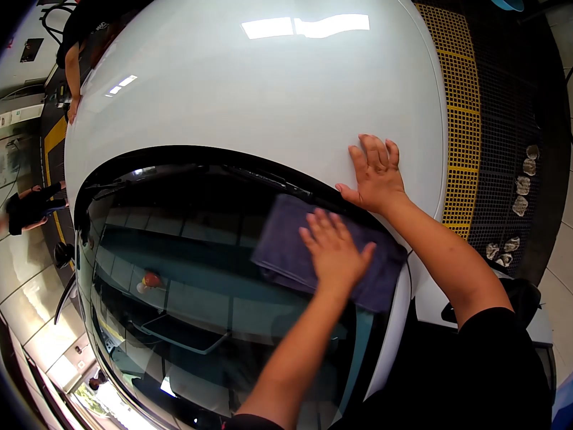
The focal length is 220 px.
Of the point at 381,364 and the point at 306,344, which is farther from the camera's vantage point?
the point at 381,364

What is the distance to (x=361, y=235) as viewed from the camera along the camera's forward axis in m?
0.439

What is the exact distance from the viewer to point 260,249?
442 millimetres

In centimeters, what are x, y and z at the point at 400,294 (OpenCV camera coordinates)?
(25.7, 18.4, 43.3)

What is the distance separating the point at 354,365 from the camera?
16.98 inches

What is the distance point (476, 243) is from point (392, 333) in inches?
54.28

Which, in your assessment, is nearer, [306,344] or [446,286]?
[446,286]

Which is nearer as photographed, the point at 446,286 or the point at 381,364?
the point at 446,286

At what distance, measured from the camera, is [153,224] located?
1.131 meters

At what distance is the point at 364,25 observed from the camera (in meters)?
0.501

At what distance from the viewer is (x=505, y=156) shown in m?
0.896

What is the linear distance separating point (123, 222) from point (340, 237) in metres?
1.250

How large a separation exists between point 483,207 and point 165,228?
206.9cm

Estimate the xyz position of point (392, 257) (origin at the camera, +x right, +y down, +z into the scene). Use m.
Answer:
(0.224, 0.092, 0.430)

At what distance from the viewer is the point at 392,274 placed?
43.0 centimetres

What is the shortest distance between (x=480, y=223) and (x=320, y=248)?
1.490 metres

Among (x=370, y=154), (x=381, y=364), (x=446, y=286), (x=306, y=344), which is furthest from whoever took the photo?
(x=381, y=364)

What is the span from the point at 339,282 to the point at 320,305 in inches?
2.24

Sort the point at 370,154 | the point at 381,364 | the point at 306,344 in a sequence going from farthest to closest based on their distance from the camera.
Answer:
the point at 381,364
the point at 370,154
the point at 306,344

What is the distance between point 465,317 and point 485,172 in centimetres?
141.7

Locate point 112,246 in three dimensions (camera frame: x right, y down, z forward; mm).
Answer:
(-987, 183, 954)

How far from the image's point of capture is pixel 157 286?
0.639 meters

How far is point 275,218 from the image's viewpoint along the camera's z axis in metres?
0.445
